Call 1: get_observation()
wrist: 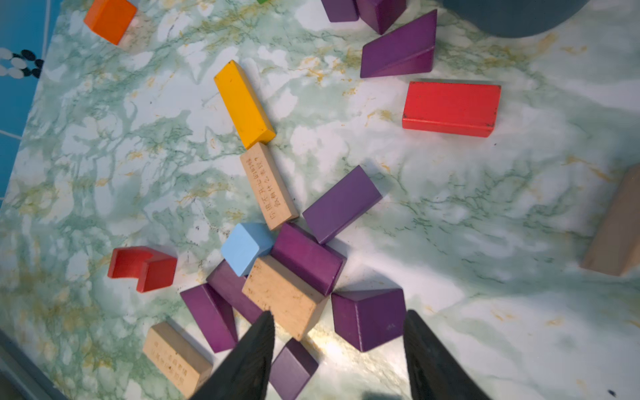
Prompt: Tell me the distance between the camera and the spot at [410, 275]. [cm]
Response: 16.6 cm

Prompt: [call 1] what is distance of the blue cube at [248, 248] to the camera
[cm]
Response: 17.7 cm

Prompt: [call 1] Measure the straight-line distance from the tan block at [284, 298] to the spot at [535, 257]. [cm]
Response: 17.0 cm

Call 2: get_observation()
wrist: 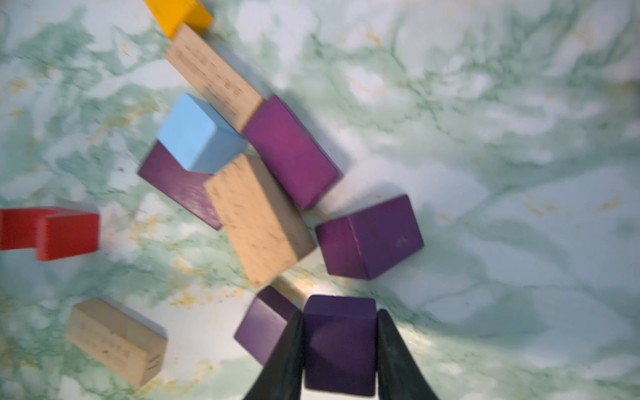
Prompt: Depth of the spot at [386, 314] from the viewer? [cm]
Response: 8.1 cm

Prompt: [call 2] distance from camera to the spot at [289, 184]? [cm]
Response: 12.6 cm

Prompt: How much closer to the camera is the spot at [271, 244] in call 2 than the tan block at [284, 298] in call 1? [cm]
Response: 5.1 cm

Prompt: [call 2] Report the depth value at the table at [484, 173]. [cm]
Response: 11.8 cm

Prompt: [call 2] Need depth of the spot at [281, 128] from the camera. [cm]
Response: 12.8 cm

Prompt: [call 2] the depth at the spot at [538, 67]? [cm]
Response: 11.4 cm

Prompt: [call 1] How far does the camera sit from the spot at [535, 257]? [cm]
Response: 14.4 cm

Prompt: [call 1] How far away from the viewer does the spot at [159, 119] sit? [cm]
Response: 27.3 cm

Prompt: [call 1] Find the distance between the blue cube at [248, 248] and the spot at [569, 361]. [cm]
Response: 21.9 cm

